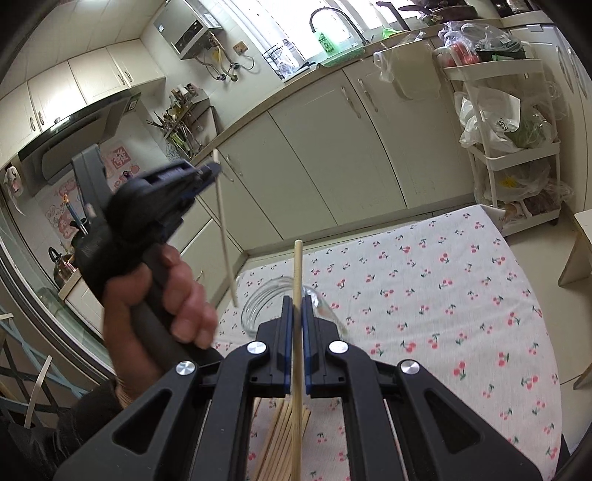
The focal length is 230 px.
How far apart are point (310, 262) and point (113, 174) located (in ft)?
5.950

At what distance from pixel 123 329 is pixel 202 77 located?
1854 mm

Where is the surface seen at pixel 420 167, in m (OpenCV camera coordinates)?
(0.508, -0.332, 0.799)

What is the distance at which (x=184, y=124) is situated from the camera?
1419mm

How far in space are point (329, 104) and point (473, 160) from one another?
60.5cm

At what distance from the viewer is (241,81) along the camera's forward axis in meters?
1.234

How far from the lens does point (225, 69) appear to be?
1.168 meters

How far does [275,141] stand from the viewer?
0.952m

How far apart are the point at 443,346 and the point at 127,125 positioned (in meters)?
2.333

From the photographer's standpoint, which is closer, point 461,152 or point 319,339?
point 319,339

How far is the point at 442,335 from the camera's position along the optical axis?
0.191 m

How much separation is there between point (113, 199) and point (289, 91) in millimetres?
898

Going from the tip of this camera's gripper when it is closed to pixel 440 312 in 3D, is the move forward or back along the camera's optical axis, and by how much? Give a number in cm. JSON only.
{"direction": "forward", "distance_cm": 8.2}

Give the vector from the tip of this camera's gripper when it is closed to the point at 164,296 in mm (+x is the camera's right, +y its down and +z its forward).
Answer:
(-91, -3, 4)

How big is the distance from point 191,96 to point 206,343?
5.935ft

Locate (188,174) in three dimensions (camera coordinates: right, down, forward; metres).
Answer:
(-0.091, -0.061, 0.168)

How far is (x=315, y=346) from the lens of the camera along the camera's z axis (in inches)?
3.14

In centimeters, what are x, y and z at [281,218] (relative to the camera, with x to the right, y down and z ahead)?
(-9.0, -16.3, 127.4)

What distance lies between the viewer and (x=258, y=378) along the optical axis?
68 mm

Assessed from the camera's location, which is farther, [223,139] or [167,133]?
[167,133]

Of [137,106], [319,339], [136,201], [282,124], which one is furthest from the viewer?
[137,106]

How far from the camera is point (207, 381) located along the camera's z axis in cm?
6.7

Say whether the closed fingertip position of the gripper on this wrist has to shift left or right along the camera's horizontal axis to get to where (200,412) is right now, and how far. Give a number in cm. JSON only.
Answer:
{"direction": "left", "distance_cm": 3.5}

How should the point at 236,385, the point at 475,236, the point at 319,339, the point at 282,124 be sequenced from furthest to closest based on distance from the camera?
the point at 282,124 > the point at 475,236 > the point at 319,339 > the point at 236,385

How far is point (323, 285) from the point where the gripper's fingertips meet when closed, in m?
0.235

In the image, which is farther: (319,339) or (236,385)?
(319,339)

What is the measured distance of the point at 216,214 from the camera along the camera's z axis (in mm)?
1425
